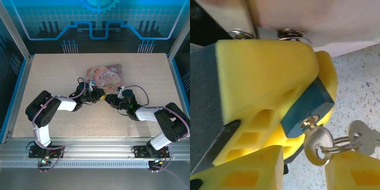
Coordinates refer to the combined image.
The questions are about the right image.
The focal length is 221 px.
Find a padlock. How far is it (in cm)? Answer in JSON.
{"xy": [308, 100], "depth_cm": 8.4}
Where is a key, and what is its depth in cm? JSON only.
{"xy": [316, 143], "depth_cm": 8.4}
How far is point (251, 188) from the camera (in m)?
0.06
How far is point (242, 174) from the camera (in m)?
0.07
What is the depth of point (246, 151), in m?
0.09
